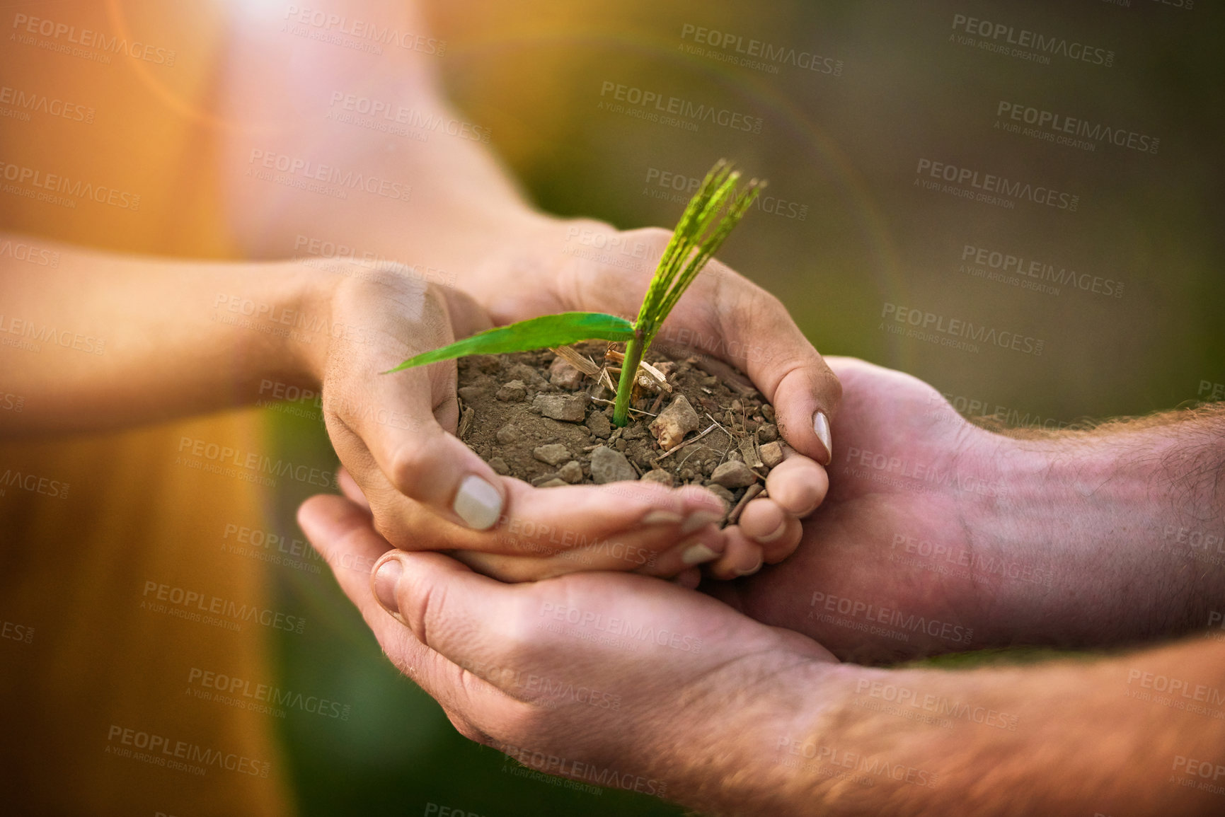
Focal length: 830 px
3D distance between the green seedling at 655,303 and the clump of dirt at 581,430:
1.9 in.
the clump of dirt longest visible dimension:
4.0 in.
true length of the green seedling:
4.5 in.
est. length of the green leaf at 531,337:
2.6 in.
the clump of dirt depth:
10.1 in.
